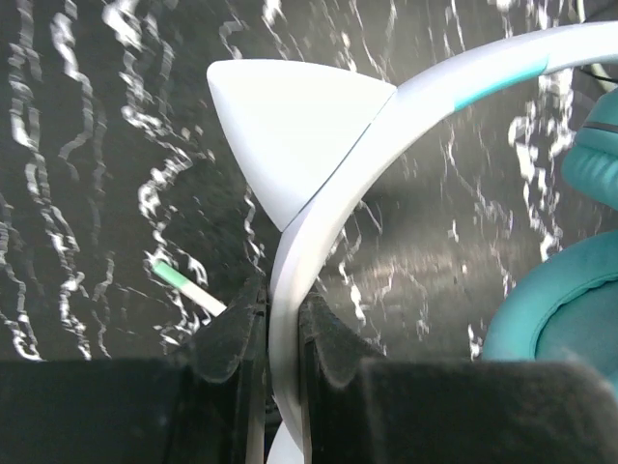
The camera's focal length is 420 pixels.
Along the camera's viewing axis, the surface at column 478, row 254 is 36.9 centimetres out.
Along the camera's viewing axis, the surface at column 160, row 285 is 36.7 centimetres out.
Along the camera's viewing axis, the surface at column 48, row 250 is 36.2 centimetres out.
Along the camera's viewing axis, the surface at column 27, row 182 is 35.6 centimetres out.
